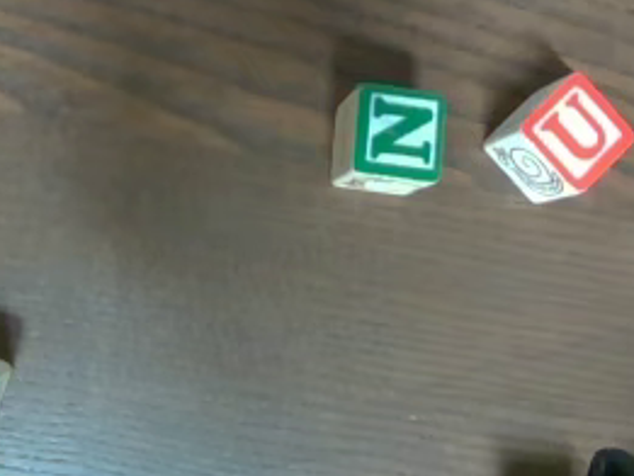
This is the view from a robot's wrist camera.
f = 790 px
To bring the block at pixel (564,134) to the green-marked cube at pixel (392,120), is the motion to the right or to the left in the image?
left
width of the block at pixel (564,134) more than 51 mm? (Y/N)
N
